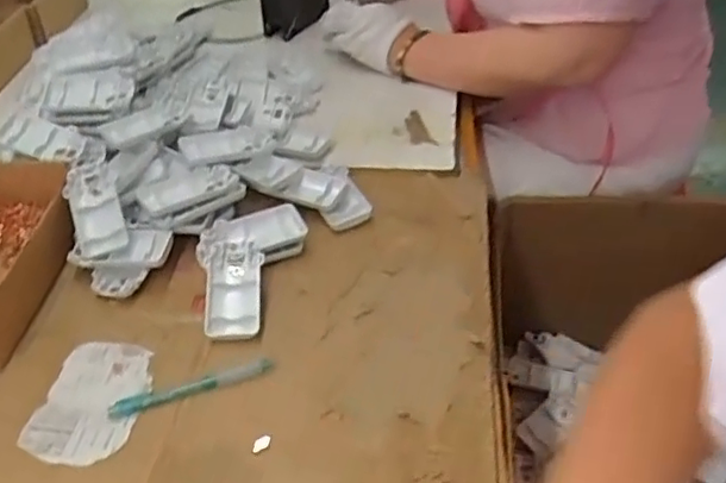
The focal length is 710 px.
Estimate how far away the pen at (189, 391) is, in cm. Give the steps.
Edges: (107, 414), (273, 362)
Physical size across the line of sight ≈ 13.7 cm
Size in pixels = √((273 - 107)² + (414 - 362)²) = 174 px
Depth = focal length × physical size / size in pixels = 710 × 13.7 / 174 = 55.9 cm
